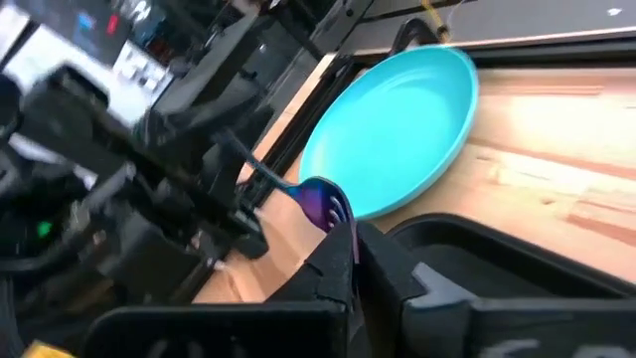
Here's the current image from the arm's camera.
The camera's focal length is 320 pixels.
Q: Camera distance of pixel (147, 121)? Measure in centimeters. Answer in a sentence.
A: The camera is 21.1 centimeters from pixel (147, 121).
Q: camera to pixel (601, 20) longer than camera to pixel (396, 190)? Yes or no?
A: yes
Q: If you stretched a string from pixel (147, 121) straight to pixel (601, 20), how long would it be? Measure in centimeters. Tell me briefly.
A: Roughly 177.3 centimeters.
Q: Say the depth of pixel (145, 151). Measure in centimeters. Tell me briefly.
A: About 19.6 centimeters.
Q: how far away is pixel (191, 60) from the camera in this shot
Measure in centimeters. Tell me briefly.
A: Depth: 110.5 centimeters.
Q: Find the distance between pixel (145, 151) and pixel (396, 190). Measure in centimeters. Answer in a sentence.
A: I'd say 25.0 centimeters.
Q: Depth-wise, which is further back, pixel (587, 191) or pixel (450, 126)? Answer in a sentence.
A: Pixel (450, 126) sits farther back.
Q: Give an estimate of the distance between pixel (450, 126) and pixel (191, 60). Measure in centimeters. Answer in a sentence.
A: The distance is about 102.4 centimeters.
